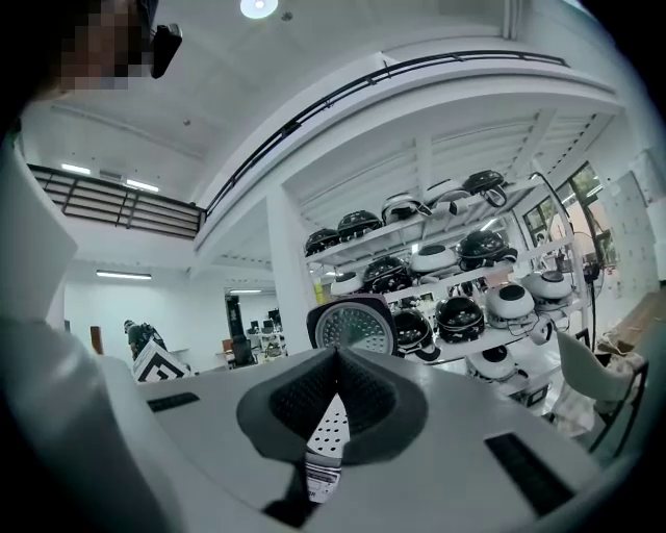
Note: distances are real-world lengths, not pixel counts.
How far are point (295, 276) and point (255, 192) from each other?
116.7cm

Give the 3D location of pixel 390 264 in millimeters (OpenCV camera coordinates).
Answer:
(364, -47, 1036)

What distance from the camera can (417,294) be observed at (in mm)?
893

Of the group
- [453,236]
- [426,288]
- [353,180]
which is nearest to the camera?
[426,288]

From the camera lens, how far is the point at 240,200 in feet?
5.634

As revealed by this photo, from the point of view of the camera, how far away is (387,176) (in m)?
1.914

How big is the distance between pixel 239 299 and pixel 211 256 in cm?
410.0

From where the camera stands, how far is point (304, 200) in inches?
82.14

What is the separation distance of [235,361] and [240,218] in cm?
352.1

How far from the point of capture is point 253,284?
5.614 m

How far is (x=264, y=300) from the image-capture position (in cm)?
674.6

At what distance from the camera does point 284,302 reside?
123.3cm

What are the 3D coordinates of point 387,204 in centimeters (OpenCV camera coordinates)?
(35.6, -47.8, 103.5)

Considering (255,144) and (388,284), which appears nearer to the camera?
(388,284)

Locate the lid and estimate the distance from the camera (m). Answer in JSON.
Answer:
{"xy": [353, 324], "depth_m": 0.445}

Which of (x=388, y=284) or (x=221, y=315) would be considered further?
(x=221, y=315)

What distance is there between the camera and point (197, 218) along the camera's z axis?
2680 millimetres

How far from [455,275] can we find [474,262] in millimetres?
166
